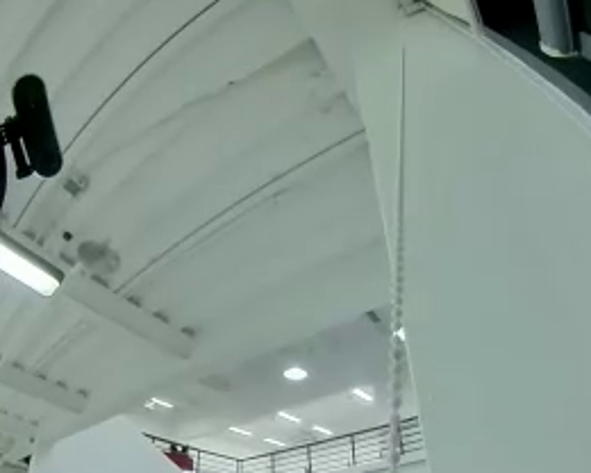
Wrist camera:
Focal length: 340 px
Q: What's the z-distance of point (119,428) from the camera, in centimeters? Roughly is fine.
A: Approx. 442 cm.
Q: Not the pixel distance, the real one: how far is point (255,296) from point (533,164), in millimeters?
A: Approx. 2028 mm.
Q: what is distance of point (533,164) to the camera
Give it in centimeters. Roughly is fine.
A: Approx. 27 cm.
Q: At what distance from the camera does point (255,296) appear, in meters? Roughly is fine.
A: Approx. 2.19 m.
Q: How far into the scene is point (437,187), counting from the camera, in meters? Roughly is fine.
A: Approx. 0.33 m.
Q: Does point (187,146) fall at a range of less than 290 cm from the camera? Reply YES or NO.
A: YES.
